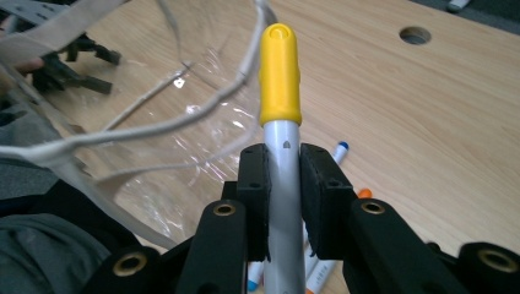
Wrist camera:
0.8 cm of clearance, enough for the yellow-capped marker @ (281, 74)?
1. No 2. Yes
1
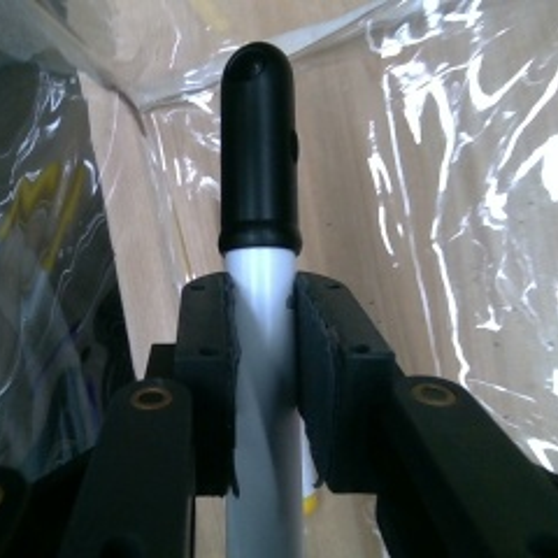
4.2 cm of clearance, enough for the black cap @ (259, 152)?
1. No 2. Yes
2
